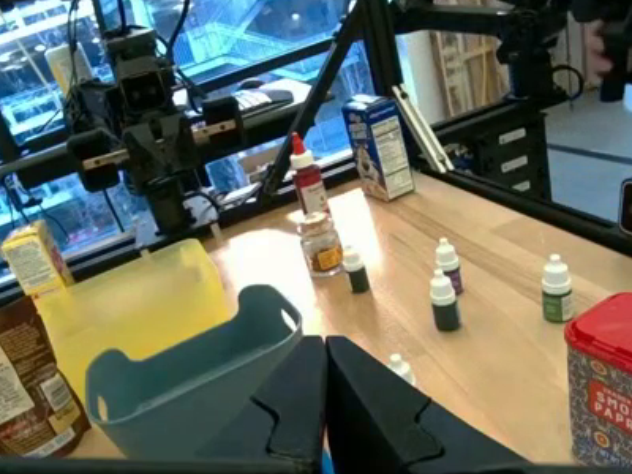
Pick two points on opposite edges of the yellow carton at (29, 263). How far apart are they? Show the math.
Physical span ≈ 5.0 cm
Opposite edges: (13, 271), (57, 250)
Span in pixels = √((57 − 13)² + (271 − 250)²) = 49 px
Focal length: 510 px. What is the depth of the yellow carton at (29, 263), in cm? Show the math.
Distance from the camera = focal length × physical span / span in pixels = 510 × 5.0 / 49 = 52.0 cm
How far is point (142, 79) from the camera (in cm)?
55.2
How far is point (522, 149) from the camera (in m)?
0.815
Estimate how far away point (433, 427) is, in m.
0.066
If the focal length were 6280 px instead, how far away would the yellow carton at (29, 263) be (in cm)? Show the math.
Distance from the camera = focal length × physical span / span in pixels = 6280 × 5.0 / 49 = 640.8 cm
